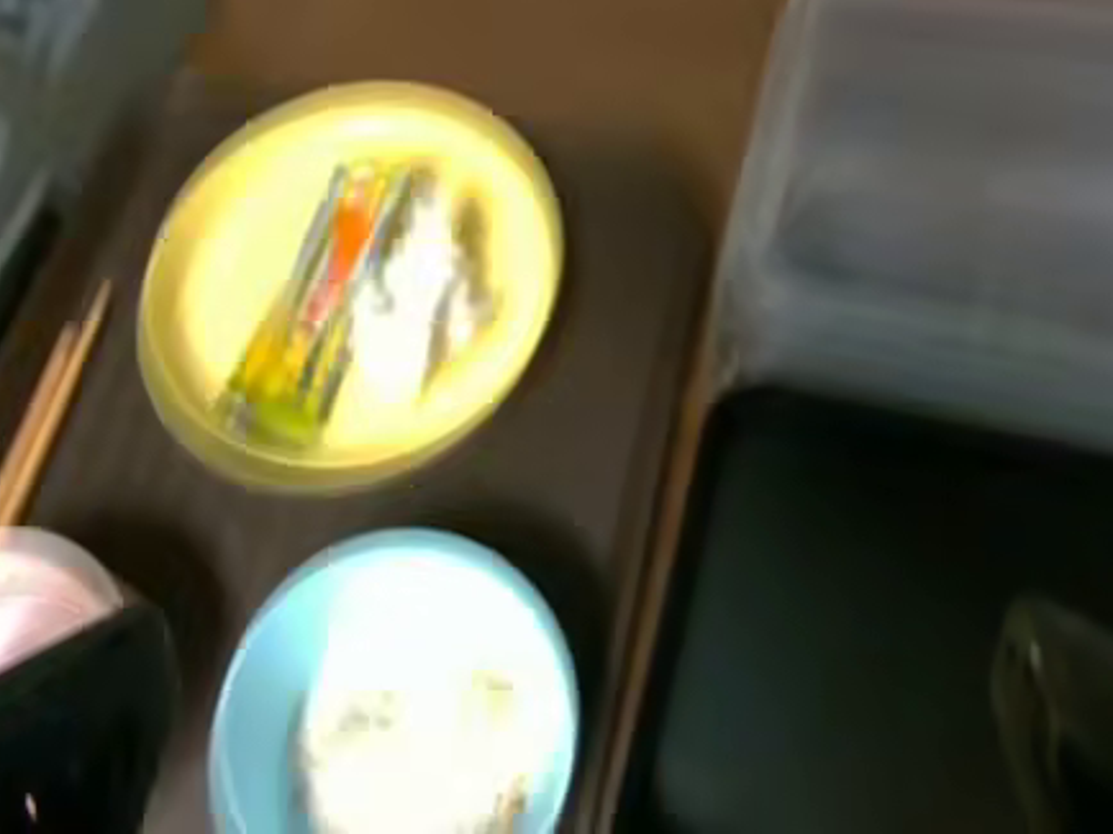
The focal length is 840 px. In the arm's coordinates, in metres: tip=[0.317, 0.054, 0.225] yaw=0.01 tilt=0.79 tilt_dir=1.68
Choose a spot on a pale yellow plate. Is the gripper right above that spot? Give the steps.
Pale yellow plate: pixel (242, 214)
Where the gripper would land: (632, 680)
Error right in the image ≈ -0.179 m
Error up in the image ≈ 0.205 m
Image right, in the arm's axes = (cos(yaw), sin(yaw)) = (cos(0.01), sin(0.01)) = (1.000, 0.010)
Image up, in the arm's axes = (-sin(yaw), cos(yaw)) = (-0.010, 1.000)
Move = error right × image right + error up × image up = -0.179 × (1.000, 0.010) + 0.205 × (-0.010, 1.000) = (-0.181, 0.203) m
New position = tip + move = (0.317, 0.054) + (-0.181, 0.203) = (0.136, 0.257) m
Length of the move = √((-0.181)² + 0.203²) = 0.272 m
Lined up (within 0.02 m)? 0.272 ≥ 0.02, so no
